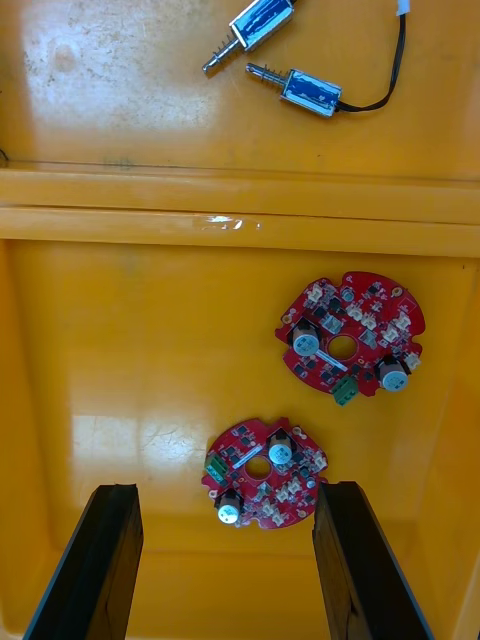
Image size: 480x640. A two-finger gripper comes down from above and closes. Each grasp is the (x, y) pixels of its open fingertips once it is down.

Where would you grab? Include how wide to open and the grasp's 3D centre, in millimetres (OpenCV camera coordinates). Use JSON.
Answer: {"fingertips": [[277, 123], [303, 52]], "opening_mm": 37, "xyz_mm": [33, -123, 216]}

